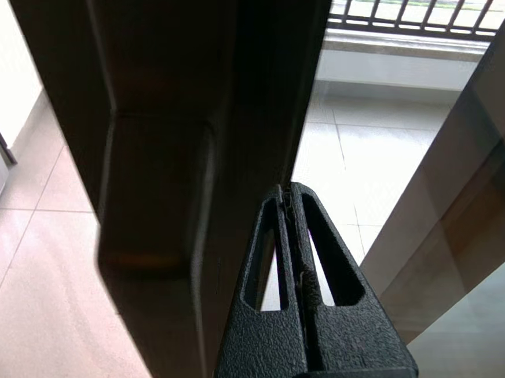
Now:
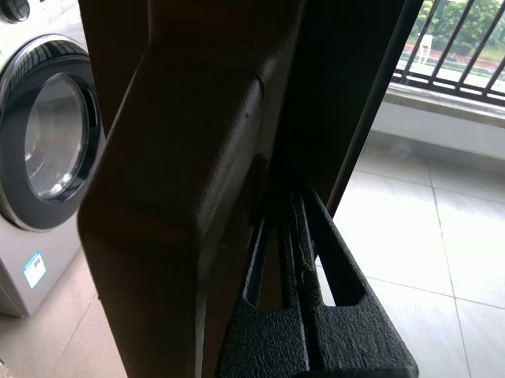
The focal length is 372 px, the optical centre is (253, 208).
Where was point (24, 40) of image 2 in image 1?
out of view
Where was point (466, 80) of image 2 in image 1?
[350, 11]
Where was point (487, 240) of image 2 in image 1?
[387, 165]
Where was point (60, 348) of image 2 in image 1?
out of view
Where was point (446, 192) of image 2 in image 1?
[349, 126]
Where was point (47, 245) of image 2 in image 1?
out of view
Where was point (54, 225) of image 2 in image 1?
out of view
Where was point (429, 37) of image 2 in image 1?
out of view
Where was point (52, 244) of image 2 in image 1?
out of view
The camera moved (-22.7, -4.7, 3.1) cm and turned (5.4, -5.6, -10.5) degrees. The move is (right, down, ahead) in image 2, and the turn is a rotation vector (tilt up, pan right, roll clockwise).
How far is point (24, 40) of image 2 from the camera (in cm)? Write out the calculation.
Match in image 1: out of view, so can't triangulate
Estimated depth ≈ 78.3 cm
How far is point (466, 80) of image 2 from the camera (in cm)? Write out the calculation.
Match in image 1: (350, 11)
Lens distortion: small
Corrected for the turn = (350, 11) rotated by (-5.4, 5.6, 10.5) degrees = (416, 72)
Shift in x = 416 − 466 = -50 px
Pixels from centre = 416 − 253 = 163 px
Depth = (focal length × move right − pixels from centre × move ahead) / shift = (372 × (-22.7) − 163 × 3.1) / (-50) = (-8444.4 − 505.3) / (-50) = -8949.7 / (-50) = 179.0 cm
